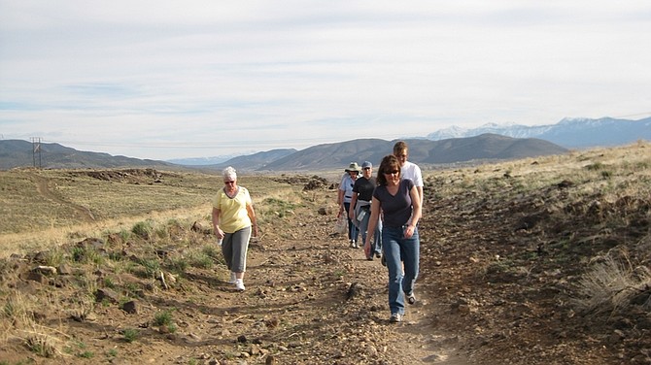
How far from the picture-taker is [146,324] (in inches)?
273

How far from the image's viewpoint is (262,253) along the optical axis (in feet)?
42.6

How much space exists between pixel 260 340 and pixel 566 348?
3221mm

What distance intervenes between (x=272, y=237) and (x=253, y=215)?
659 centimetres

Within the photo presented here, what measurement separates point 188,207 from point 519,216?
28674 mm

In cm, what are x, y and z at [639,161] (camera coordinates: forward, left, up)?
(1792, -953, 63)

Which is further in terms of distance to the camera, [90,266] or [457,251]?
[457,251]

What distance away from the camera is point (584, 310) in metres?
6.14

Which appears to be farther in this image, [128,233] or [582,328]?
[128,233]

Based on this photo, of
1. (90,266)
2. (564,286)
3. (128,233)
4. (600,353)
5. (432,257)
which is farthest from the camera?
(128,233)

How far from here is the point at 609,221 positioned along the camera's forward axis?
920 centimetres

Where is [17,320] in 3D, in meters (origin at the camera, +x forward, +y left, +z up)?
(5.91, 3.07, -1.38)

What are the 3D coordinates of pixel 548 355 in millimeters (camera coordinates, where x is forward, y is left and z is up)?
(5316, -2005, -1559)

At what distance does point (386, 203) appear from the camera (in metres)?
7.00

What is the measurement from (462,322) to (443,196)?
1647 cm

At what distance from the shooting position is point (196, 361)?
6027mm

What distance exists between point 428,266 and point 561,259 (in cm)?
254

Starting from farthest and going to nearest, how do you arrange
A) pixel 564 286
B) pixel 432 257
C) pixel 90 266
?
pixel 432 257 → pixel 90 266 → pixel 564 286

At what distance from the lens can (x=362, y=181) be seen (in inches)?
423

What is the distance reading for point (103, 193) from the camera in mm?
51938

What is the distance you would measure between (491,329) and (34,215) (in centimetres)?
3728

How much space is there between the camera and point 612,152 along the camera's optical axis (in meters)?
29.5

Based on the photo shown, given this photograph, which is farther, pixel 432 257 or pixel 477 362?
pixel 432 257
